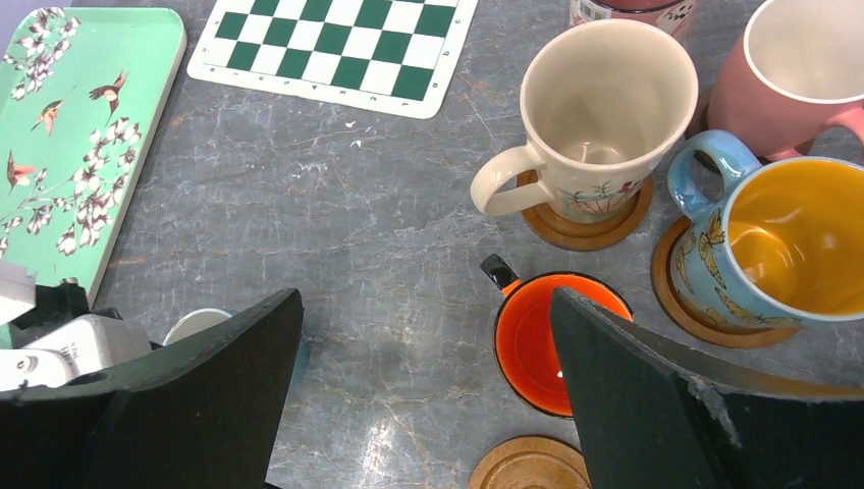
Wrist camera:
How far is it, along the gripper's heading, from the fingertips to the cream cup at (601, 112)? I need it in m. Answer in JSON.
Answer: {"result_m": 0.201}
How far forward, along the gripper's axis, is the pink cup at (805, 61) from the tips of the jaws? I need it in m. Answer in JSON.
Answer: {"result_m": 0.204}
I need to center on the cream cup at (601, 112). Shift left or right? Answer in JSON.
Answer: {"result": "right"}
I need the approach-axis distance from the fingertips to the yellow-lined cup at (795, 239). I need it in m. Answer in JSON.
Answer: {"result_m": 0.110}
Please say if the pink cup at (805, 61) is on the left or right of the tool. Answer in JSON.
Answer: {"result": "right"}
